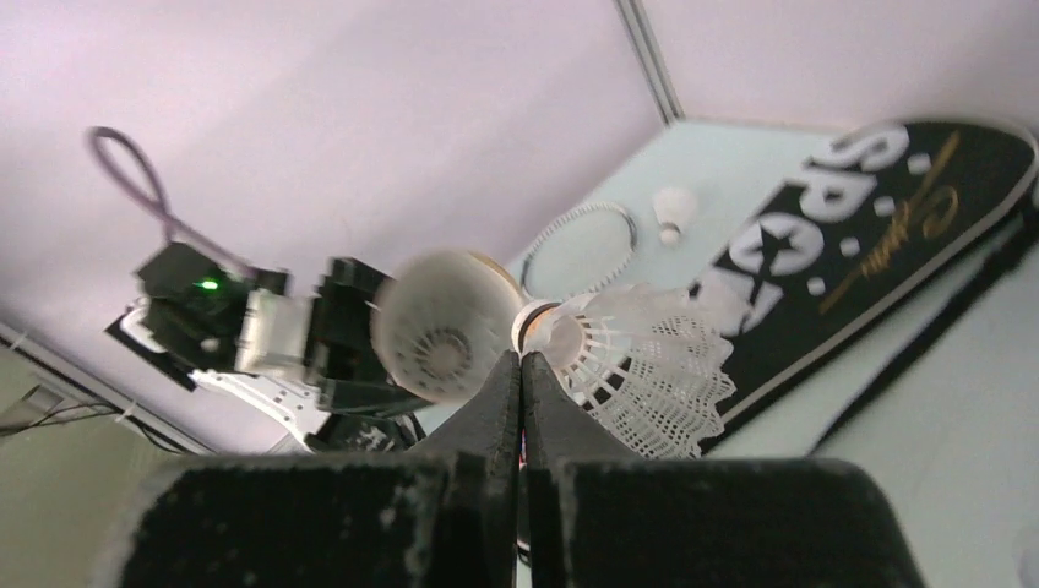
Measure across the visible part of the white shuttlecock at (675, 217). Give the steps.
Real span ≈ 8.0 cm
Opposite edges: (675, 188), (675, 244)
Span in the image = 244 − 188 = 56 px
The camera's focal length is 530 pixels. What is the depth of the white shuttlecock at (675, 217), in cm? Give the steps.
Depth = focal length × real span / span in the image = 530 × 8.0 / 56 = 75.7 cm
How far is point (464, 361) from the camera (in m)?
0.233
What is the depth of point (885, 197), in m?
0.588
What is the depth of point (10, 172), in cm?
62.3
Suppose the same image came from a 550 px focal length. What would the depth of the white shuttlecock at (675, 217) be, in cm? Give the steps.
Depth = focal length × real span / span in the image = 550 × 8.0 / 56 = 78.6 cm
